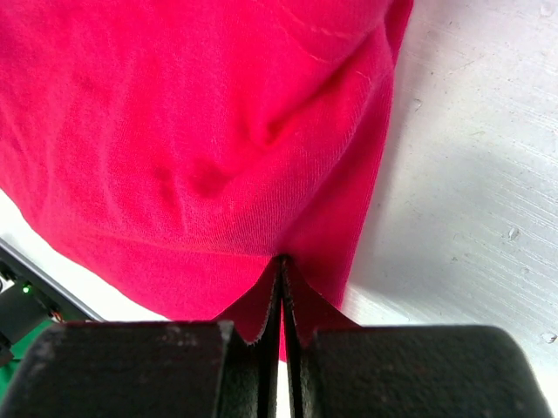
Q1. depth of point (150, 219) relative to point (349, 138), how much more
Use cm. Roughly is fine. Leave out the unit.
A1. 3

Q2. Distance from camera: which is greater, point (233, 286) or point (113, 294)?
A2. point (113, 294)

Q3. camera to point (35, 215) distance pls
Use cm. Roughly is fine. Leave out the unit.
A3. 17

Q4. Let me know whether point (35, 142) is farther from the camera than 7.1 cm. Reply YES or NO.
A4. YES

Q5. I need the actual distance from point (35, 142) to point (349, 138), not the on-screen one. Use cm. Roughly is fine. Leave out the unit.
A5. 13

Q6. How far does point (35, 215) sit from point (150, 219) (cm)? Roughly is fine. Leave out the unit.
A6. 8

